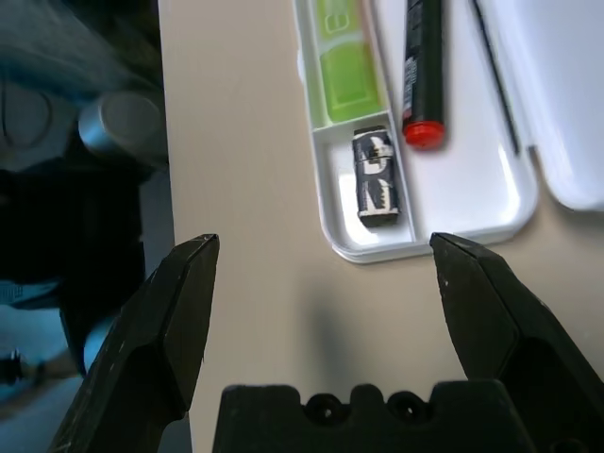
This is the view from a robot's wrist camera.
What's the camera depth reading for the point at (x=398, y=354)?
Answer:
15.2cm.
hey which is further back, the point at (x=140, y=322) or the point at (x=603, y=73)
Answer:
The point at (x=603, y=73).
ok so the point at (x=375, y=127) and the point at (x=220, y=64), which one is further away from the camera in this shot
Answer:
The point at (x=220, y=64).
Using depth, how far is the point at (x=398, y=354) from the point at (x=174, y=393)?
Answer:
9.9cm.
I'd like to know which is nearer the camera: the point at (x=68, y=29) or the point at (x=174, y=393).
Answer:
The point at (x=174, y=393).
